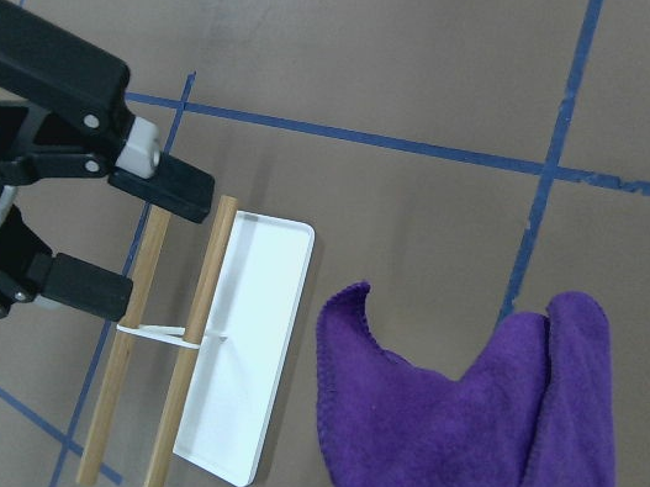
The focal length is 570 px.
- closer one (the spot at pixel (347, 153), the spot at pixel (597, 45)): the spot at pixel (597, 45)
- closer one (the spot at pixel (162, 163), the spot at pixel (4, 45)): the spot at pixel (4, 45)
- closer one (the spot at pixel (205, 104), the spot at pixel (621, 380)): the spot at pixel (621, 380)
